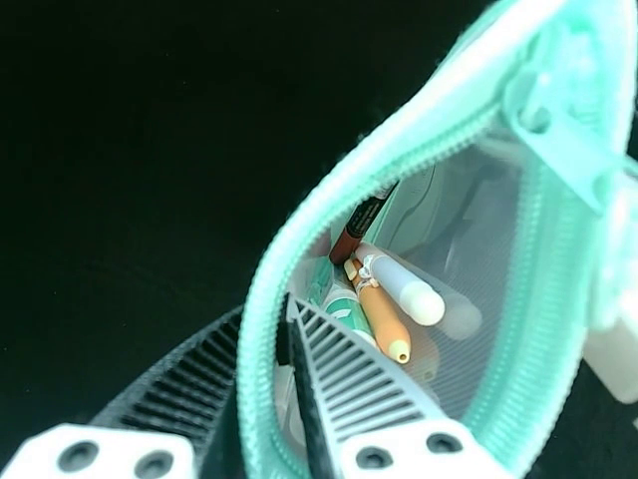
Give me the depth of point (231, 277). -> about 22.3 cm
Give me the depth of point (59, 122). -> about 21.6 cm
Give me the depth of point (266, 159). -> about 21.8 cm
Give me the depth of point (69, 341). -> about 22.6 cm
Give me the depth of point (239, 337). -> about 11.0 cm
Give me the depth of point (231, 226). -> about 22.1 cm
